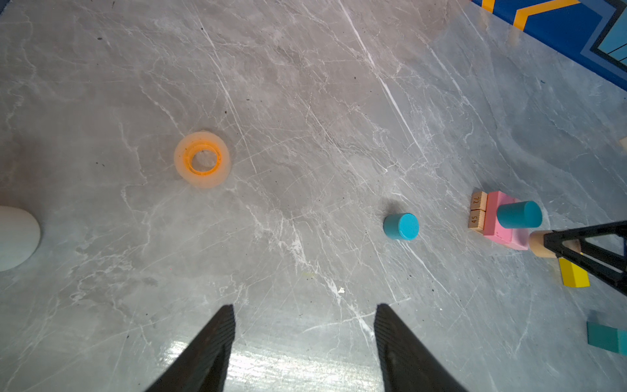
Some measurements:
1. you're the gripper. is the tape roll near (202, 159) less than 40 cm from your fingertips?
Yes.
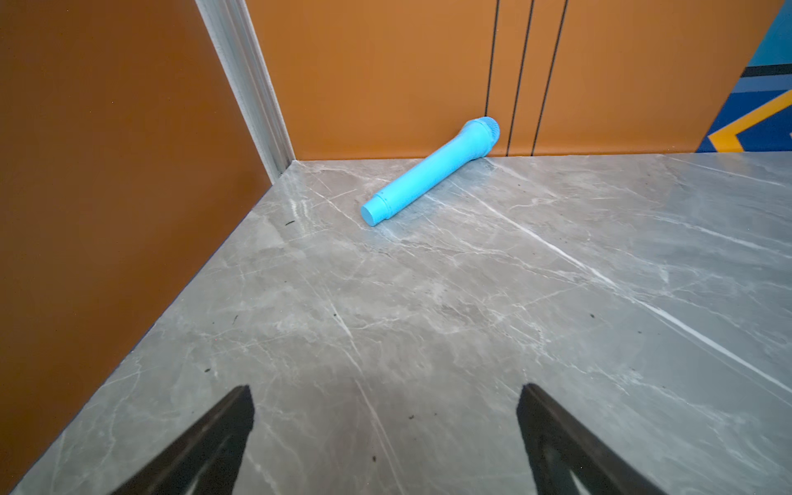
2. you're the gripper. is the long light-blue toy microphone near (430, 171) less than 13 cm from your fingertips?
No.
